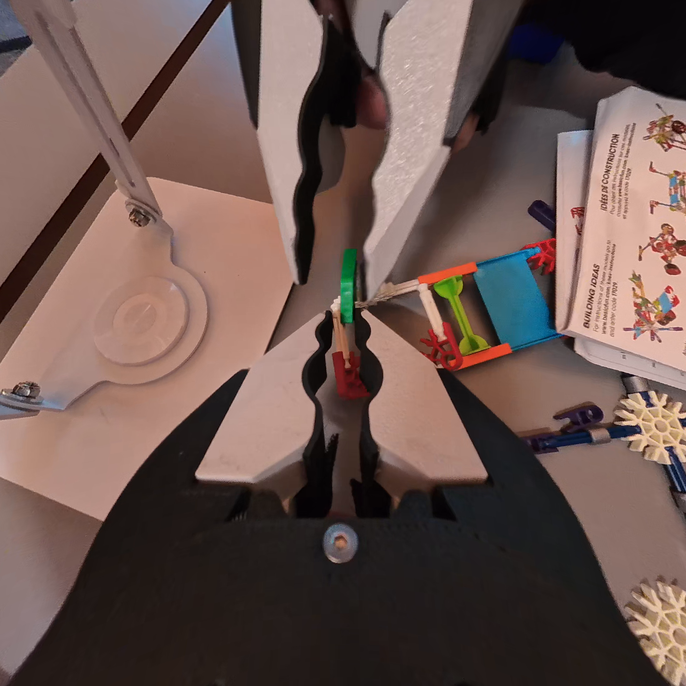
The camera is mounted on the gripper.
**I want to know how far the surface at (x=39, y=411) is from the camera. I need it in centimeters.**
18.2 cm

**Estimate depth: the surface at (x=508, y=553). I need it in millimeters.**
48 mm

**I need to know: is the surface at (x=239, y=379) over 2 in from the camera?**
Yes

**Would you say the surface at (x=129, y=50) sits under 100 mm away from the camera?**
No

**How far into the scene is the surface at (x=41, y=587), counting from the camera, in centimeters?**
15.7 cm

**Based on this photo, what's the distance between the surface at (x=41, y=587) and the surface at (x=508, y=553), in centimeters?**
24.2 cm

